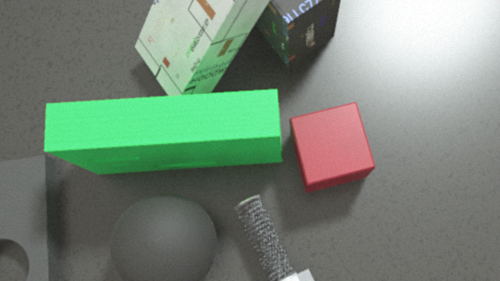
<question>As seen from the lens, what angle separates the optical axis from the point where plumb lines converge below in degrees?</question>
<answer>Approximately 13 degrees.</answer>
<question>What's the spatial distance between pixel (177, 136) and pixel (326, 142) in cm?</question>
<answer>Approximately 9.8 cm.</answer>
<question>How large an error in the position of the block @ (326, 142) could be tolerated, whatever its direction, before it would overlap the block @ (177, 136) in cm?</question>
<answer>Approximately 0.7 cm.</answer>
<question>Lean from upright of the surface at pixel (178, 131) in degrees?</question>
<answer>Approximately 90 degrees.</answer>
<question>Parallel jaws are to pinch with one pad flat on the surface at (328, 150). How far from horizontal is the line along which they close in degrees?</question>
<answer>Approximately 90 degrees.</answer>
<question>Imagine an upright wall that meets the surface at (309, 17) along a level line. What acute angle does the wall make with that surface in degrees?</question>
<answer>Approximately 0 degrees.</answer>
